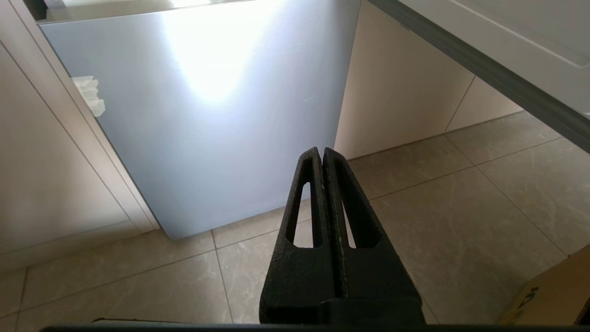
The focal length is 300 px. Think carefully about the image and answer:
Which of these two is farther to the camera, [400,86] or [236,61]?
[400,86]

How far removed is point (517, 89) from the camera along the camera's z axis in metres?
0.347

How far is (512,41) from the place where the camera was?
33.5 cm

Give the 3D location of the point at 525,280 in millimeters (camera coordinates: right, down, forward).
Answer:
(822, 403, 1054)

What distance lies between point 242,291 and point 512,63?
3.024ft

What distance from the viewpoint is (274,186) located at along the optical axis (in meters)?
1.054

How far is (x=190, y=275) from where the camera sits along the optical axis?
3.250 ft

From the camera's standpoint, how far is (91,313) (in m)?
0.898

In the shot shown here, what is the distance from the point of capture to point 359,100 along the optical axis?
104.4 centimetres

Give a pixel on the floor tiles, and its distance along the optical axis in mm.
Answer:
(460, 217), 1197 mm

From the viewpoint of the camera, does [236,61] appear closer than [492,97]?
Yes

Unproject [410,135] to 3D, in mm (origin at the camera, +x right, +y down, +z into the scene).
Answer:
(515, -147, 1346)

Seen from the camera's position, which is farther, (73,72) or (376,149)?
(376,149)

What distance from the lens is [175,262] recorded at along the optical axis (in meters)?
1.014

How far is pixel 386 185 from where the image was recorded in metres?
1.269

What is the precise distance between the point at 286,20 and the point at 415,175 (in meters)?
0.940

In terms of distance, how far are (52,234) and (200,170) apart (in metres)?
0.515

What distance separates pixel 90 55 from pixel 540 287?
4.224 ft
